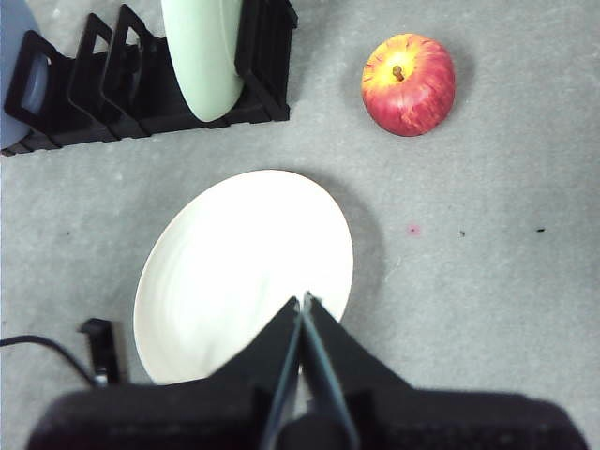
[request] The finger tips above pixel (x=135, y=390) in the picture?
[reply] Yes.
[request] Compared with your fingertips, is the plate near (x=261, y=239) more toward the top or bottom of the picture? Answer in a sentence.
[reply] The plate near (x=261, y=239) is nearer the top of the picture than the fingertips.
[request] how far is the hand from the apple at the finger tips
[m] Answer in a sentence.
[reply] The apple is located 0.237 m from the end effector's fingertips.
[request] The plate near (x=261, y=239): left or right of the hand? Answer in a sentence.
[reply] The plate near (x=261, y=239) lies to the gripper's left.
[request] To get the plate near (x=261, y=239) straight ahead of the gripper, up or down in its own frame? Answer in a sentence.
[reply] To aim directly at the plate near (x=261, y=239), the end effector must shift, in its own frame, down.
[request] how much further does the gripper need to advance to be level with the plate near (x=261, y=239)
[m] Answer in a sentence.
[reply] In the gripper's forward direction, the gap from the tips to the plate near (x=261, y=239) measures 0.252 m.
